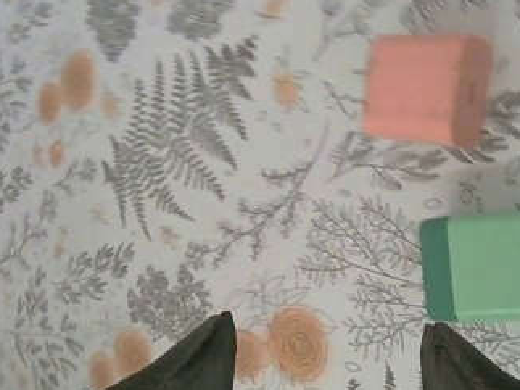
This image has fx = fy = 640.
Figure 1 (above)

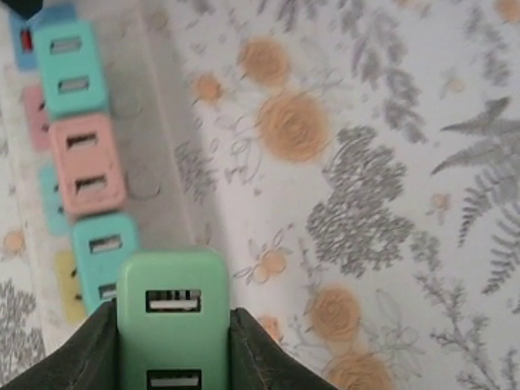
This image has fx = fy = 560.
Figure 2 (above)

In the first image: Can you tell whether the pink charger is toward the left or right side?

Right.

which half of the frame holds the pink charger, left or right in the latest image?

Left.

